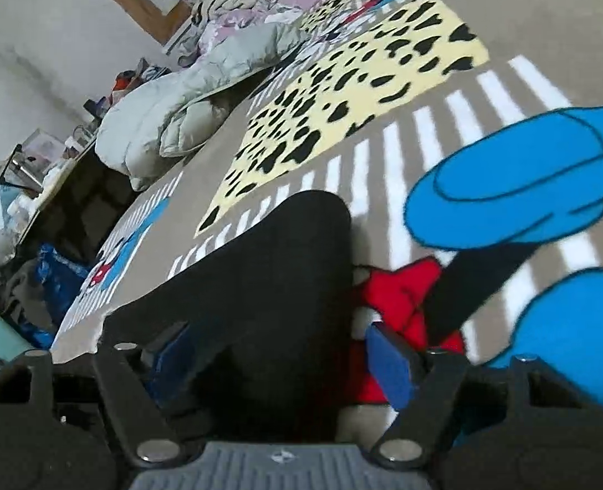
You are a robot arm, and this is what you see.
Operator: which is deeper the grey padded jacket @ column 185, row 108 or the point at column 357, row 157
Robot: grey padded jacket @ column 185, row 108
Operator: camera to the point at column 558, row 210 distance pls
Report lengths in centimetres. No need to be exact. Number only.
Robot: 13
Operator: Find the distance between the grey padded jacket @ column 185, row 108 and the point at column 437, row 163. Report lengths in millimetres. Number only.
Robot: 624
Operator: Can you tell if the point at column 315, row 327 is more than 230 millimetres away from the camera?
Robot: No
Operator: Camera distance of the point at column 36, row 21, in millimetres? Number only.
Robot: 1607
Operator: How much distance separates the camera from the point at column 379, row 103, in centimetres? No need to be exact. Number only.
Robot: 29
